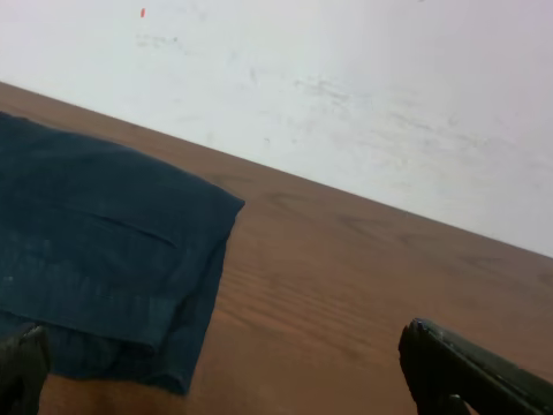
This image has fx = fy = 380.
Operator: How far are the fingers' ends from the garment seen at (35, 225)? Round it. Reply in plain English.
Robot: Distance is 9 in.
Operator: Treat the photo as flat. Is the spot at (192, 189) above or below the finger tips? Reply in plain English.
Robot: The spot at (192, 189) appears above the finger tips in the photo.
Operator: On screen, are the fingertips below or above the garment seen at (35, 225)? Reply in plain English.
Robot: The fingertips appear below the garment seen at (35, 225) in the image.
